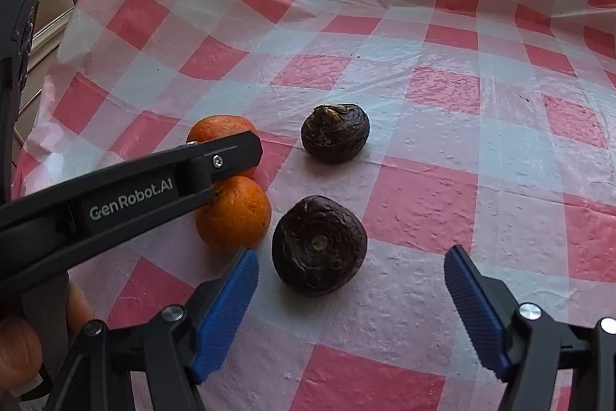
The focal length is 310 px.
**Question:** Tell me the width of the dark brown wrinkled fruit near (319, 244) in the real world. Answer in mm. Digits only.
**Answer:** 41

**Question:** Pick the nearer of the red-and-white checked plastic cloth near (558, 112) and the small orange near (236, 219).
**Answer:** small orange

